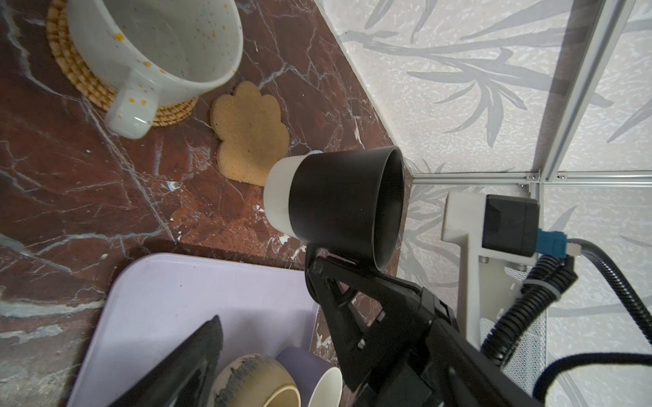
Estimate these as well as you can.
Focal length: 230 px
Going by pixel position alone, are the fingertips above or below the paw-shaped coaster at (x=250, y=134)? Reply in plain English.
The fingertips appear below the paw-shaped coaster at (x=250, y=134) in the photo.
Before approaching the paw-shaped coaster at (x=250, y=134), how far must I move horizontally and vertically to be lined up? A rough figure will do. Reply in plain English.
Centering the claw on the paw-shaped coaster means moving it 4 inches left and 1 inch up.
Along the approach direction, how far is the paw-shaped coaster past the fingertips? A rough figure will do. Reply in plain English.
In the gripper's forward direction, the gap from the tips to the paw-shaped coaster measures 10 inches.
